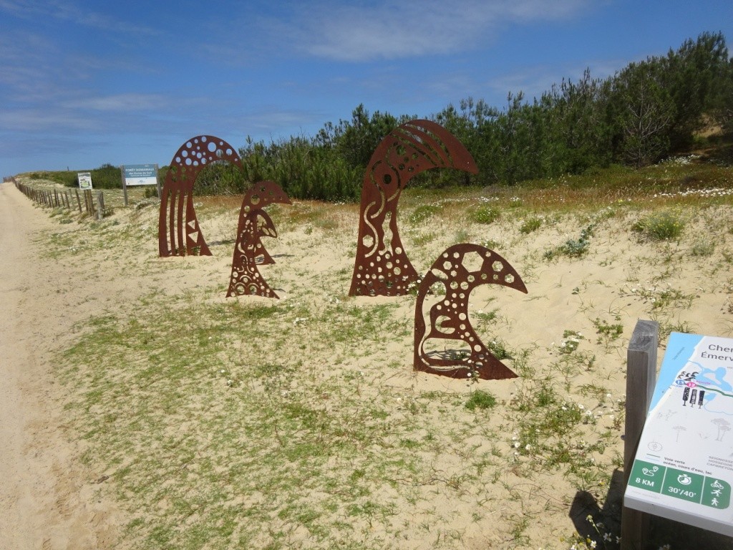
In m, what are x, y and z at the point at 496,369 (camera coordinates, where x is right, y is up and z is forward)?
(1.29, -0.94, 5.13)

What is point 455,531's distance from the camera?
3.25 metres

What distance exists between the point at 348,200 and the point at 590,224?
10936 mm

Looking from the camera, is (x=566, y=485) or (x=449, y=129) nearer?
(x=566, y=485)

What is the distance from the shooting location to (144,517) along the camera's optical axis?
3.66 metres

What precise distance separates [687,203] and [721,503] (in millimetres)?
7808

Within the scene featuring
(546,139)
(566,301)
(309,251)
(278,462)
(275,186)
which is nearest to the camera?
(278,462)

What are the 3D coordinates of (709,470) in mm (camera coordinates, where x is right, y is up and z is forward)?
(1397, -798, 2104)

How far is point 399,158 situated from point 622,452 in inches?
204

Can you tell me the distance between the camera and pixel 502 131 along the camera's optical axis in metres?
19.6

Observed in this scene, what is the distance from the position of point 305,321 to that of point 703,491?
5849 millimetres

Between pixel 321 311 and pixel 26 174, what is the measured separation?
273ft

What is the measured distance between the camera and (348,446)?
14.0 feet

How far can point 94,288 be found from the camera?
10.5 metres

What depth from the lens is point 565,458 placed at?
12.4 feet

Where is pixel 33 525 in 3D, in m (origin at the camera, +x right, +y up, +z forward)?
(-2.41, -1.81, 3.73)

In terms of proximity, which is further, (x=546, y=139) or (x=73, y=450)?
(x=546, y=139)

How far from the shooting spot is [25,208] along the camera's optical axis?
1280 inches

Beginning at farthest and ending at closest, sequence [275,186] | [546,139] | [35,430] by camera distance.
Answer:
[546,139] → [275,186] → [35,430]

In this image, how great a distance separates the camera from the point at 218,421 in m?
4.86

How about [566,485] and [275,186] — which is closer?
[566,485]

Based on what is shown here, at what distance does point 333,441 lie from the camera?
436cm

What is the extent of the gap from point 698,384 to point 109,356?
654 centimetres
